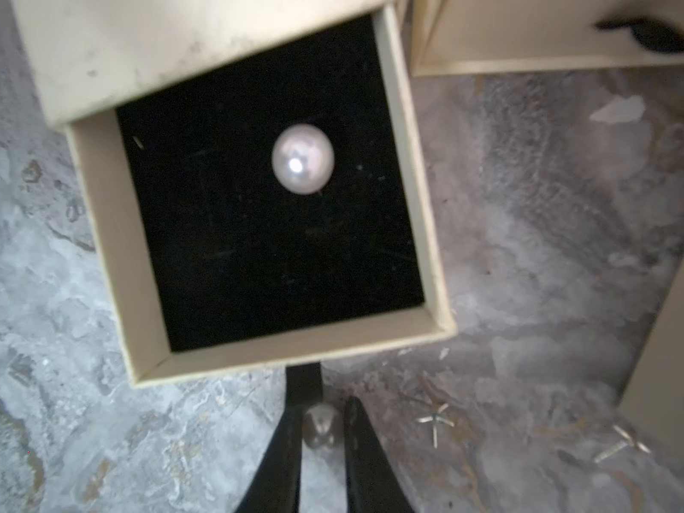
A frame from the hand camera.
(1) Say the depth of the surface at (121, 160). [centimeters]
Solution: Its depth is about 7.3 centimeters.
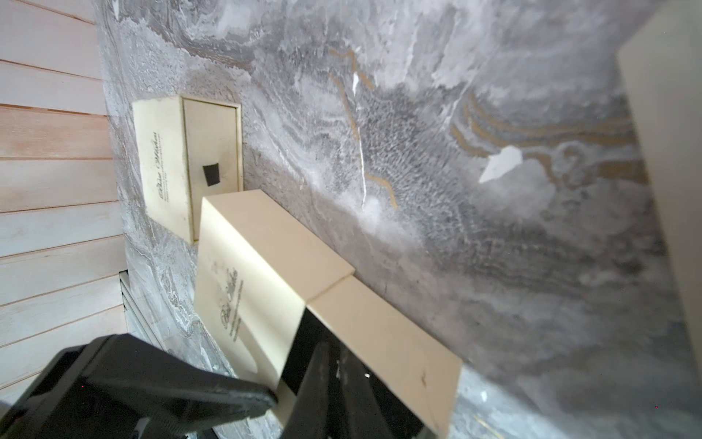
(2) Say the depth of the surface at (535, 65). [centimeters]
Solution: Its depth is about 6.8 centimeters.
